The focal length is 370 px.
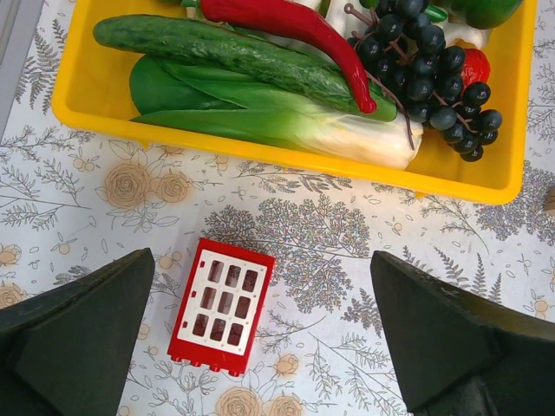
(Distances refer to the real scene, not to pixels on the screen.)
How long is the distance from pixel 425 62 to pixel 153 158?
9.33 inches

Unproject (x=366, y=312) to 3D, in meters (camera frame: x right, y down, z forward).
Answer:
(0.080, 0.095, 0.339)

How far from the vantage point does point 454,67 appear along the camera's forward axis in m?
0.277

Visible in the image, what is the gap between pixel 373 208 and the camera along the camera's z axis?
0.351 meters

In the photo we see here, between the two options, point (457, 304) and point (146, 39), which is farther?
point (146, 39)

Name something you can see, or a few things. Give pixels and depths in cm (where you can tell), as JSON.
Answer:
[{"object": "cucumber", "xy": [244, 54], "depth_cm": 25.9}, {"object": "red window block", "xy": [220, 303]}, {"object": "red chilli", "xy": [297, 29], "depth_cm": 26.9}]

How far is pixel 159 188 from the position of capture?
334 millimetres

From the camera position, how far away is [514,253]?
1.181 feet

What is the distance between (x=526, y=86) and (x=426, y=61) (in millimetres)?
106

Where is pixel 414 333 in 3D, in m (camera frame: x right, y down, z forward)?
(0.039, 0.036, 0.108)

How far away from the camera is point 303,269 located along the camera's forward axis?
33.8cm

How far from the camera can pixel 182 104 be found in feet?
0.909

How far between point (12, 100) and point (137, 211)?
15.7cm

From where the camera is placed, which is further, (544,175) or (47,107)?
(544,175)

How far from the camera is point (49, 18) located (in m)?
0.343

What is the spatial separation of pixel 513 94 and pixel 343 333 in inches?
9.78

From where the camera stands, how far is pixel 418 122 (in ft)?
0.975

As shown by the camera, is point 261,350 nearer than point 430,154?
Yes
